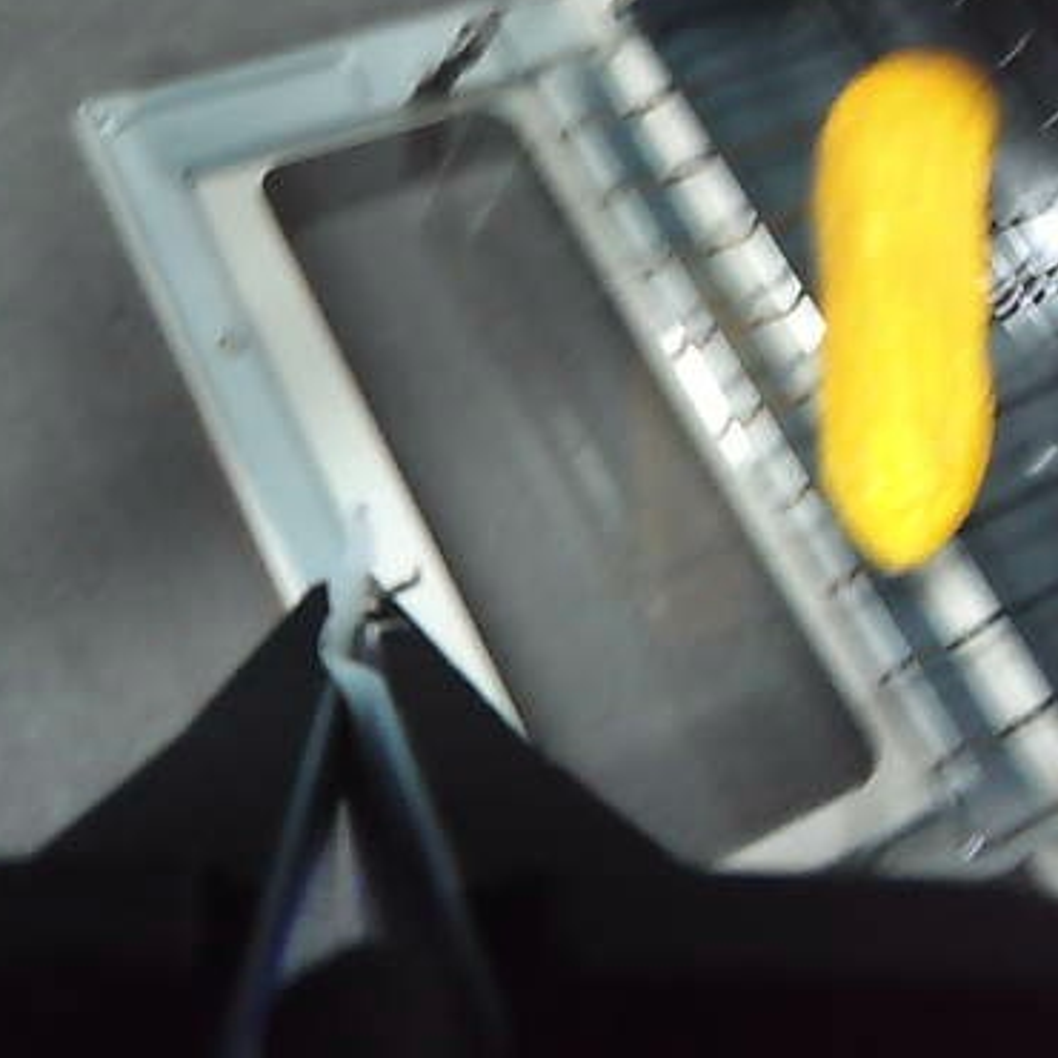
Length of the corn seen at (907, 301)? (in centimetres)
13.1
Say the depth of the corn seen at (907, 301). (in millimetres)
303
